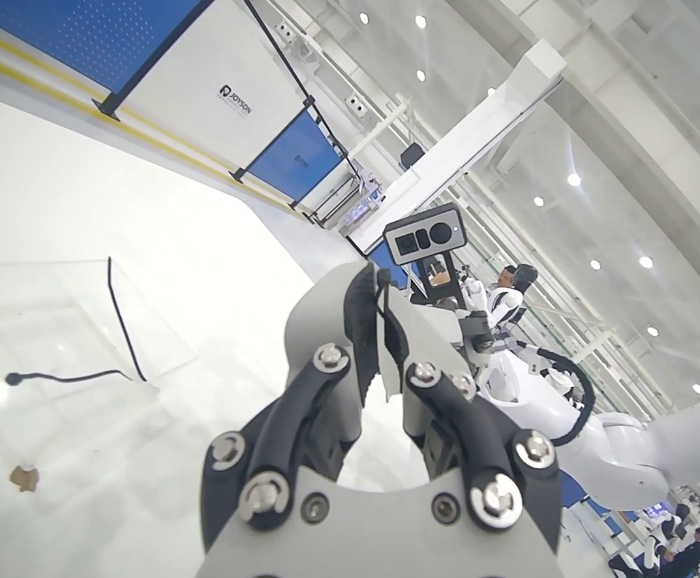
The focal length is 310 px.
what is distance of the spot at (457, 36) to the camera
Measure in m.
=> Relative to the camera, the spot at (457, 36) sits at a depth of 4.087 meters.
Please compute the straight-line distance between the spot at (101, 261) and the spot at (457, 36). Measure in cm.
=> Taking depth into account, the spot at (101, 261) and the spot at (457, 36) are 544.3 centimeters apart.
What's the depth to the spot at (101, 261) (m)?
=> The distance from the camera to the spot at (101, 261) is 0.278 meters.
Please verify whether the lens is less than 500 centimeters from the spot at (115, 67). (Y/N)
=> Y.
